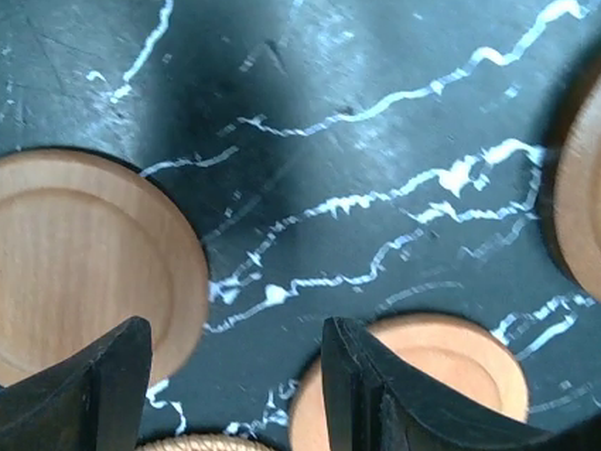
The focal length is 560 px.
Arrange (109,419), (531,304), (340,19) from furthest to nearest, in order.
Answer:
(531,304) > (340,19) > (109,419)

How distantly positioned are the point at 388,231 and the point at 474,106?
0.045m

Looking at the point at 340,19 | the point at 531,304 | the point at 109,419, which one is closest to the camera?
the point at 109,419

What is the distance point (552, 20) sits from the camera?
16.5cm

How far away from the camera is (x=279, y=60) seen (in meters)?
0.160

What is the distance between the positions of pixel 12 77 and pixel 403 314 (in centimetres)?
14.4

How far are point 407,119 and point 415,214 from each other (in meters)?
0.030

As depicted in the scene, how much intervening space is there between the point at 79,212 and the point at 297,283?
7.3cm

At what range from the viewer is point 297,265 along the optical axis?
184mm

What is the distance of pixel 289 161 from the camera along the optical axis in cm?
17.1

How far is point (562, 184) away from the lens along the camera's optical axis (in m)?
0.173

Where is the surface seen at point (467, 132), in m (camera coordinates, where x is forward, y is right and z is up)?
(0.174, 0.050, 0.028)

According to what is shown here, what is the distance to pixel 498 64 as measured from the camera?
0.167 metres

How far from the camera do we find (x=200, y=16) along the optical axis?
0.154 metres

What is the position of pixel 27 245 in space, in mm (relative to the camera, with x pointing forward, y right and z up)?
(166, -84, -6)

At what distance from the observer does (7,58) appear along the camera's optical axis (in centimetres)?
15.2

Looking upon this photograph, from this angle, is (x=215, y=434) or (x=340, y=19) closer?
(x=340, y=19)

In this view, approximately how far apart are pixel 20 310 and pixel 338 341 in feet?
0.369

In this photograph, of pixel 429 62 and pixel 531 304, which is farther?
pixel 531 304

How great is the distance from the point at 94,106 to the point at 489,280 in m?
0.140

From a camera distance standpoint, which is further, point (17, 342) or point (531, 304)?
point (531, 304)

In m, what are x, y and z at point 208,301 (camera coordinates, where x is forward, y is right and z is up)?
(0.185, -0.031, -0.026)

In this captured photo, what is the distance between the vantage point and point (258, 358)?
0.642 feet
